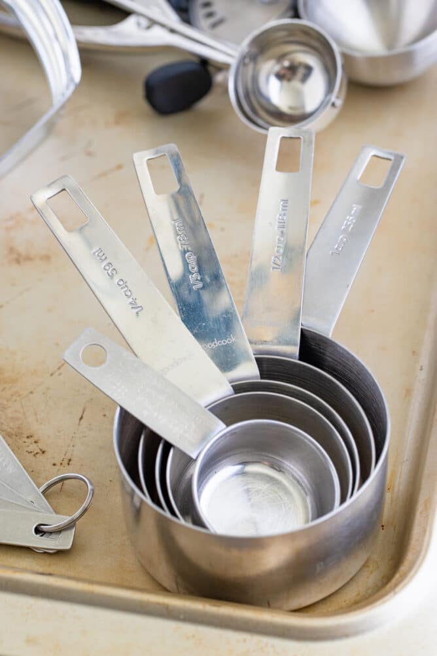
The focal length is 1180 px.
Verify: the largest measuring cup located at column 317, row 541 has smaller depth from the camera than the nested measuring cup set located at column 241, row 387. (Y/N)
Y
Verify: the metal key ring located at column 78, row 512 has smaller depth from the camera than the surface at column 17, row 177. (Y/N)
Y
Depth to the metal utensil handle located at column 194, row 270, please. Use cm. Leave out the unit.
40.4
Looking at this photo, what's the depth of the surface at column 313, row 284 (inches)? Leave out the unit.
15.9
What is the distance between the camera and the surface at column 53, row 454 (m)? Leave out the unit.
0.414
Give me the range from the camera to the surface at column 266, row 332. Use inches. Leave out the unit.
15.6
